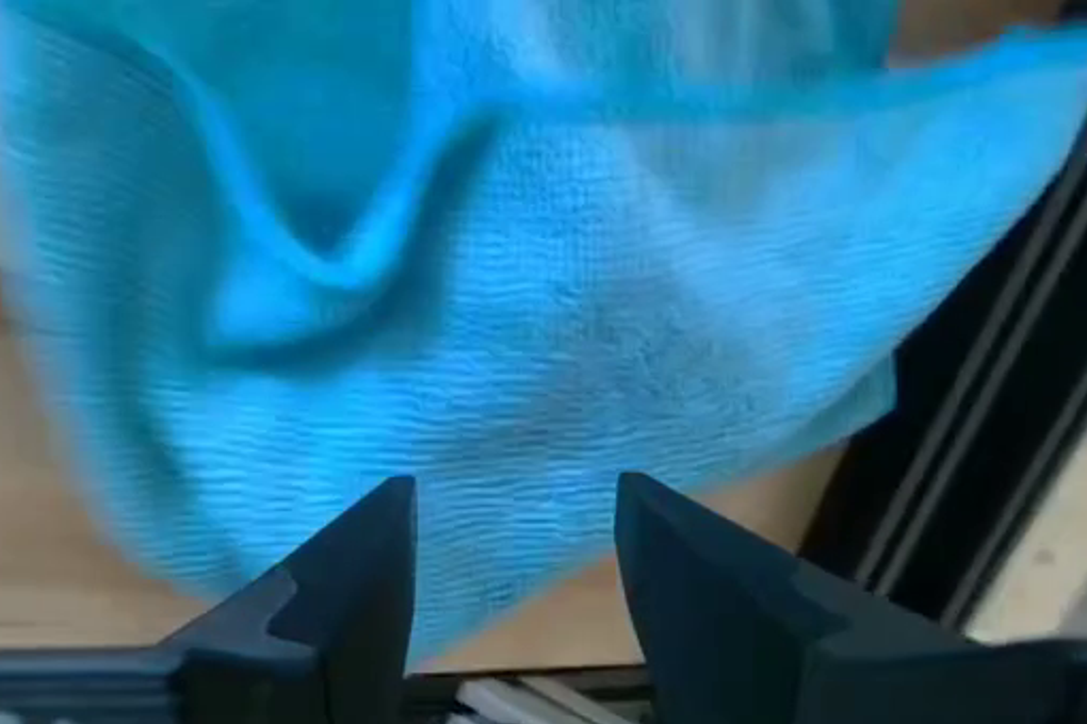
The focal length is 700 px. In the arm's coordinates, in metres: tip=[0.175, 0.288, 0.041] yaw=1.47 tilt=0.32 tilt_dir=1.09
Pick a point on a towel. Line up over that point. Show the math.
Towel: at (489, 277)
Going straight down, the gripper lands at: (442, 385)
Gap right in the image ≈ 0.011 m
Gap up in the image ≈ 0.021 m
Image right, in the arm's axes = (cos(yaw), sin(yaw)) = (cos(1.47), sin(1.47)) = (0.101, 0.995)
Image up, in the arm's axes = (-sin(yaw), cos(yaw)) = (-0.995, 0.101)
Move = gap right × image right + gap up × image up = 0.011 × (0.101, 0.995) + 0.021 × (-0.995, 0.101) = (-0.020, 0.013) m
Target = tip + move = (0.175, 0.288) + (-0.020, 0.013) = (0.155, 0.301) m
Distance to move = √((-0.020)² + 0.013²) = 0.024 m
Already lined up (within 0.02 m)? 0.024 ≥ 0.02, so no
